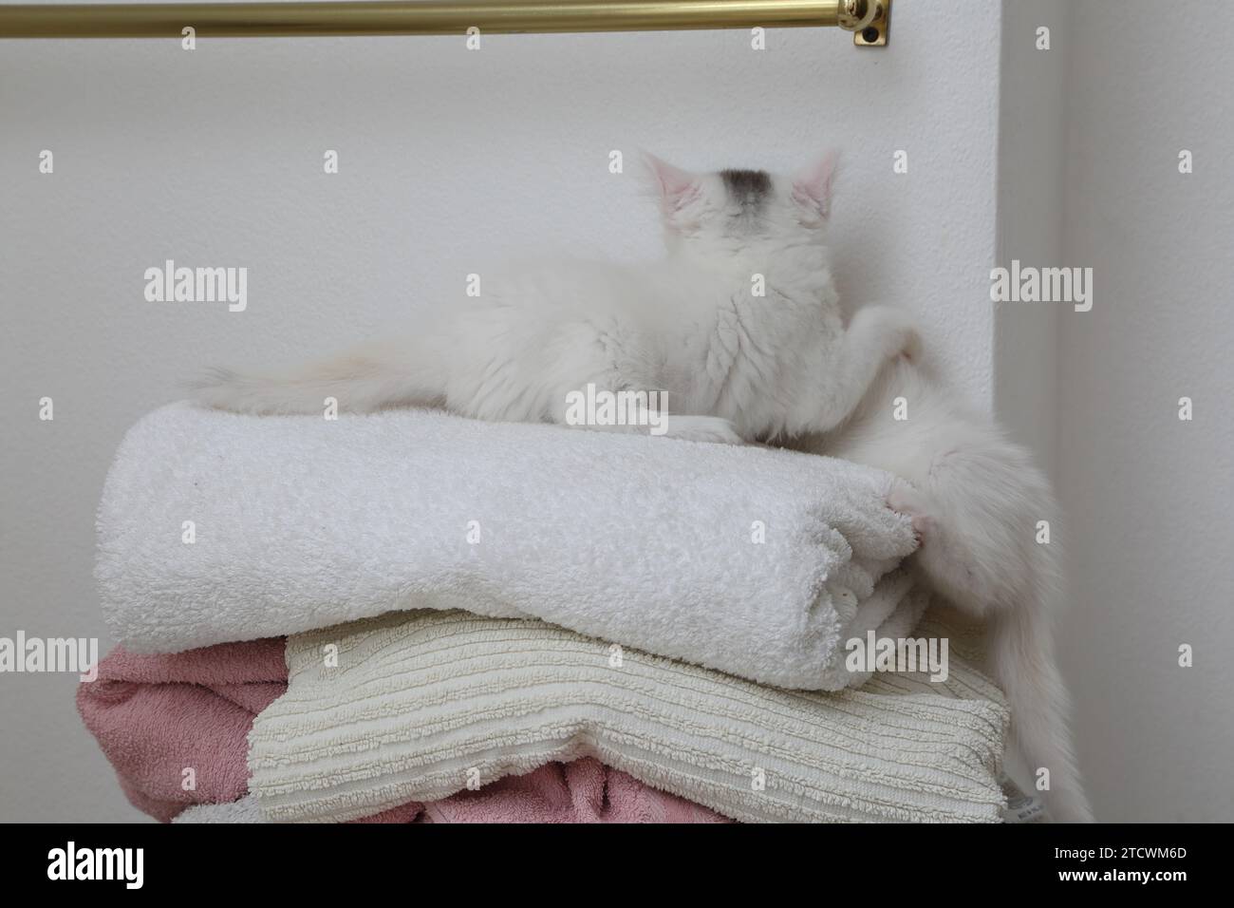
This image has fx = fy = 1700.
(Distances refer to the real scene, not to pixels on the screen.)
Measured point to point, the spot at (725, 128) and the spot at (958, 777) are 44 centimetres apart.
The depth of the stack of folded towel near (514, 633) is 80 centimetres.
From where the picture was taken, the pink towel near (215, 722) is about 87 centimetres away.
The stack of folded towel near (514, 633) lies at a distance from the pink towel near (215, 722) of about 18 centimetres.
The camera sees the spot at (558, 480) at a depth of 81 centimetres.
